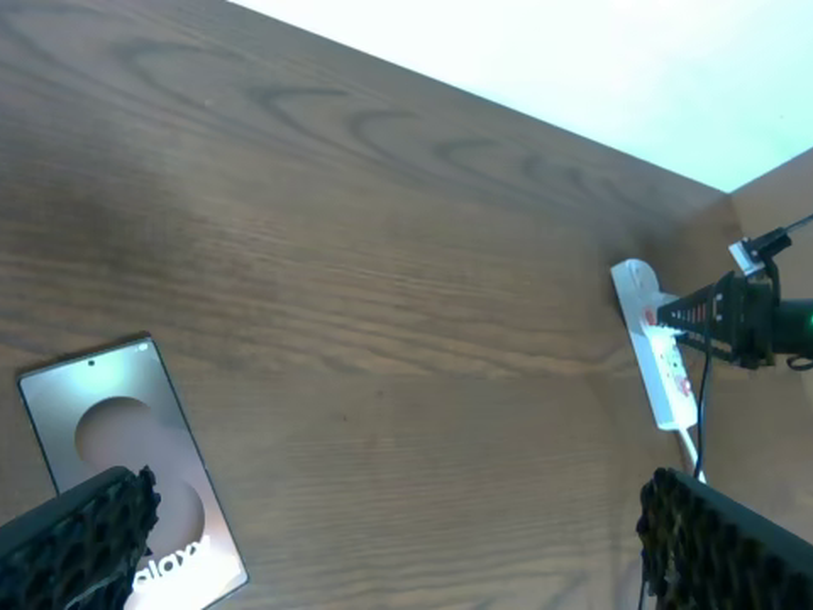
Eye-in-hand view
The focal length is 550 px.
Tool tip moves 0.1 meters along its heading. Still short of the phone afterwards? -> Yes.
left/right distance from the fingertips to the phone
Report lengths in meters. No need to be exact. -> 0.17 left
